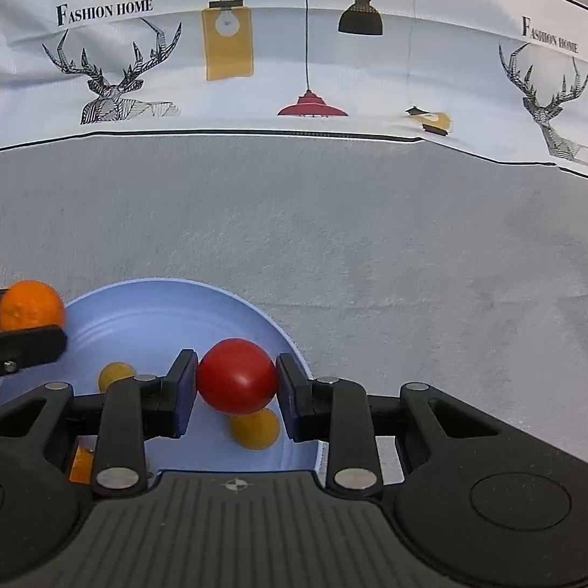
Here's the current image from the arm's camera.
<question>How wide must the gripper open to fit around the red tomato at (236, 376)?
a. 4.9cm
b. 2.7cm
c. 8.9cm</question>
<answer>b. 2.7cm</answer>
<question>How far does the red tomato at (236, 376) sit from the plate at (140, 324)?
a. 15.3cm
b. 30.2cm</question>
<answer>a. 15.3cm</answer>
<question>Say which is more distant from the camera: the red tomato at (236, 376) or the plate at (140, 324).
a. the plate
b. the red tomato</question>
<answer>a. the plate</answer>
